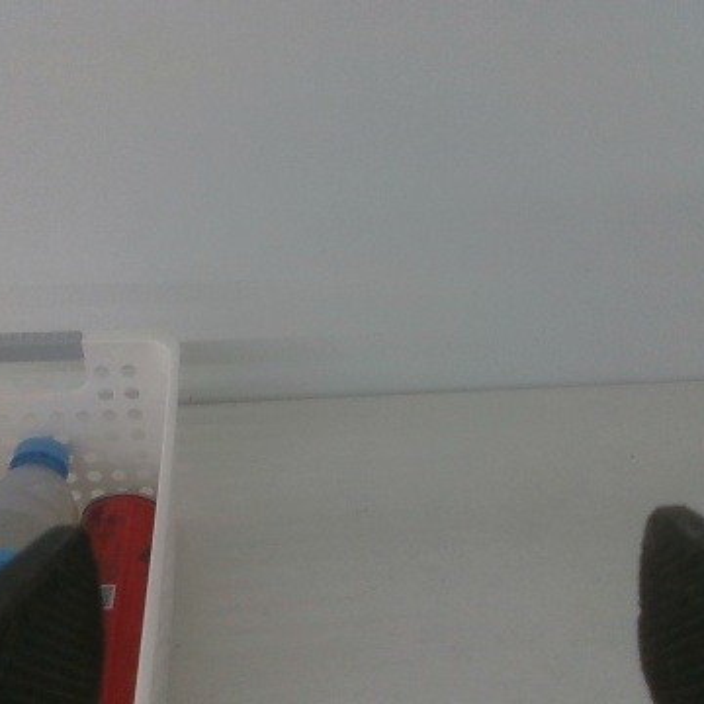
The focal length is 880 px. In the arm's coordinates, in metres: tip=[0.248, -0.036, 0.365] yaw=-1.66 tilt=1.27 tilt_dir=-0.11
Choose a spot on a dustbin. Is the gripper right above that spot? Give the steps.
Dustbin: pixel (139, 421)
Spot straight below the gripper: below the image
Offset right in the image ≈ -0.114 m
Offset up in the image ≈ 0.321 m
Image right, in the arm's axes = (cos(yaw), sin(yaw)) = (cos(-1.66), sin(-1.66)) = (-0.089, -0.996)
Image up, in the arm's axes = (-sin(yaw), cos(yaw)) = (0.996, -0.089)
Move = offset right * image right + offset up * image up = -0.114 * (-0.089, -0.996) + 0.321 * (0.996, -0.089) = (0.330, 0.085) m
New position = tip + move = (0.248, -0.036) + (0.330, 0.085) = (0.578, 0.049) m
Distance to move = sqrt(0.330^2 + 0.085^2) = 0.341 m
Lined up (within 0.02 m)? 0.341 >= 0.02, so no
